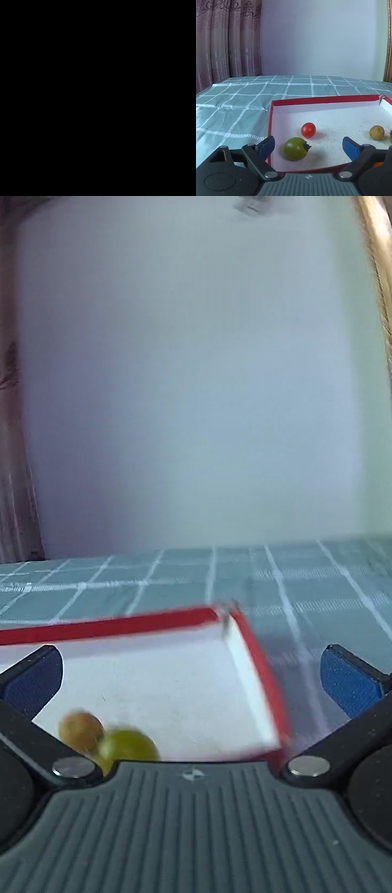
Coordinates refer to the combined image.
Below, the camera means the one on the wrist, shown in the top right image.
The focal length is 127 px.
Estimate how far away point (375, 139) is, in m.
0.218
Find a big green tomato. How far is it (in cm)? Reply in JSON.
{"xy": [296, 149], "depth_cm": 16.5}
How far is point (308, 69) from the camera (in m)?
1.192
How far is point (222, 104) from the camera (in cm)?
32.5
